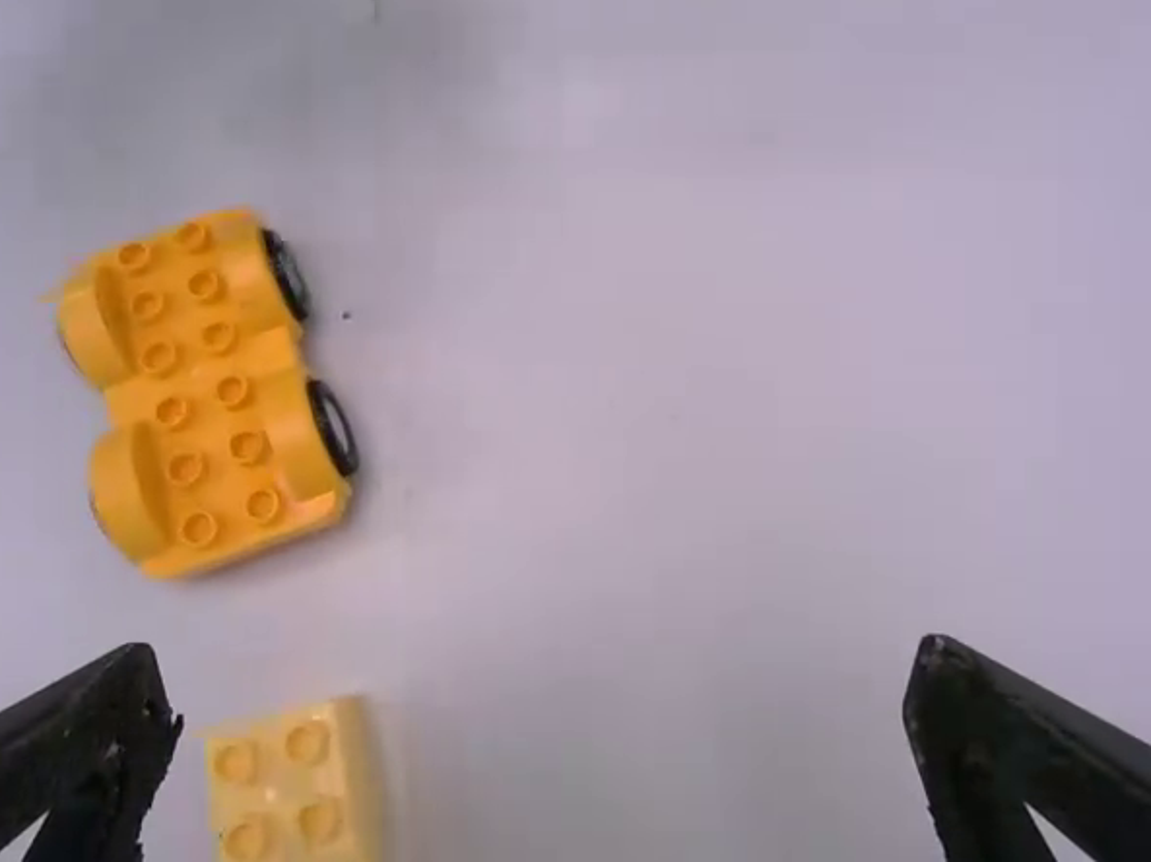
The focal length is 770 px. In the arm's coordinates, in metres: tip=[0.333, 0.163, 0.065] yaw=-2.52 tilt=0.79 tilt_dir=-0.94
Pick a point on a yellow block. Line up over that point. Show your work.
Yellow block: pixel (290, 775)
Going straight down, the gripper lands at: (543, 679)
Error right in the image: about -0.056 m
Error up in the image: about -0.020 m
Image right, in the arm's axes = (cos(yaw), sin(yaw)) = (cos(-2.52), sin(-2.52)) = (-0.813, -0.582)
Image up, in the arm's axes = (-sin(yaw), cos(yaw)) = (0.582, -0.813)
Move = error right * image right + error up * image up = -0.056 * (-0.813, -0.582) + (-0.020) * (0.582, -0.813) = (0.034, 0.049) m
New position = tip + move = (0.333, 0.163) + (0.034, 0.049) = (0.367, 0.212) m
Length of the move = sqrt(0.034^2 + 0.049^2) = 0.060 m
Lined up before the move (within 0.02 m)? 0.060 >= 0.02, so no
